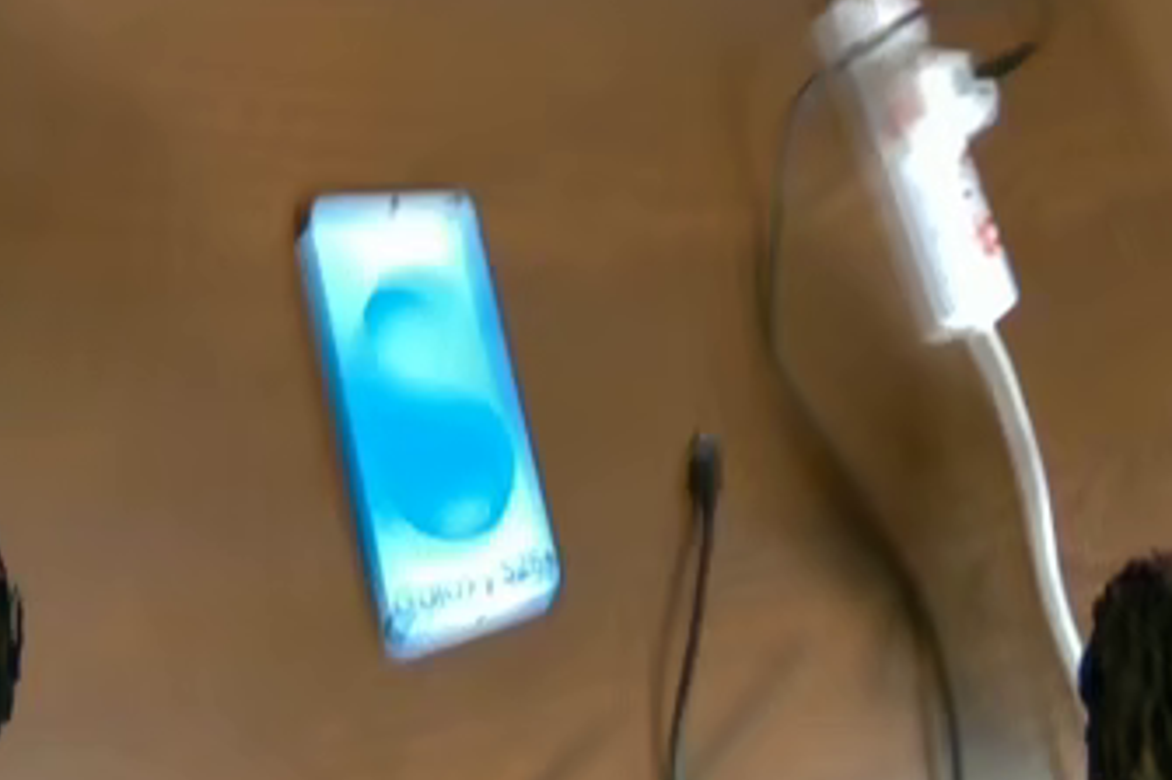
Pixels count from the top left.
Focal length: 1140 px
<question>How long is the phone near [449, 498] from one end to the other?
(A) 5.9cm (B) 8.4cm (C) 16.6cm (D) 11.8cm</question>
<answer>C</answer>
